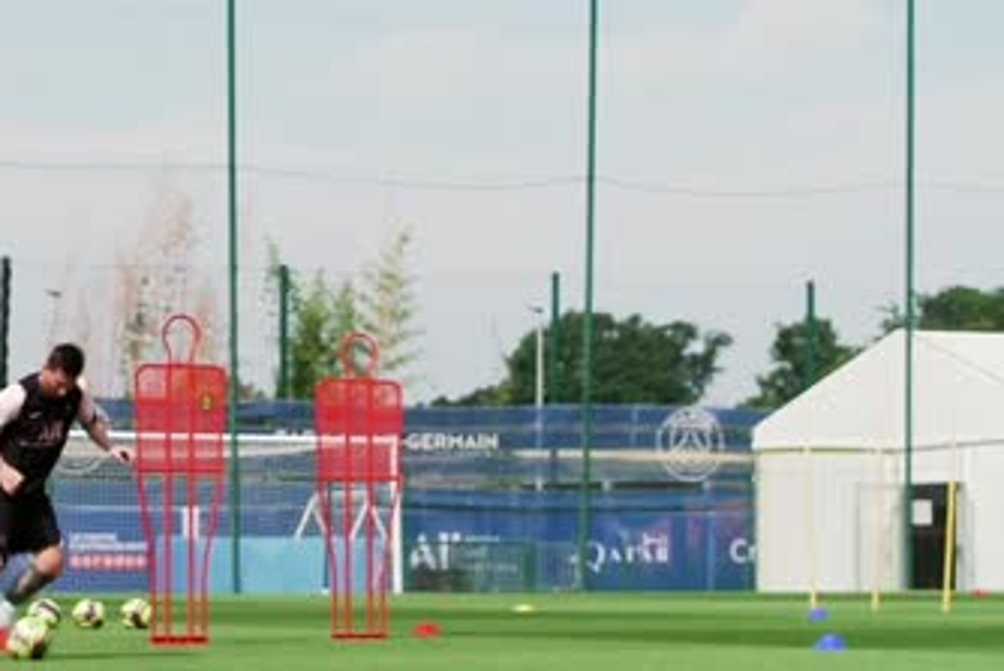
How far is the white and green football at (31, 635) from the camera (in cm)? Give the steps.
Edges: (28, 615), (28, 659)
Actual size ≈ 24.6 cm
Size in the image = 659 − 615 = 44 px
Focal length ≈ 3120 px
Distance from the camera = focal length × actual size ÷ size in the image = 3120 × 24.6 ÷ 44 = 1744.4 cm
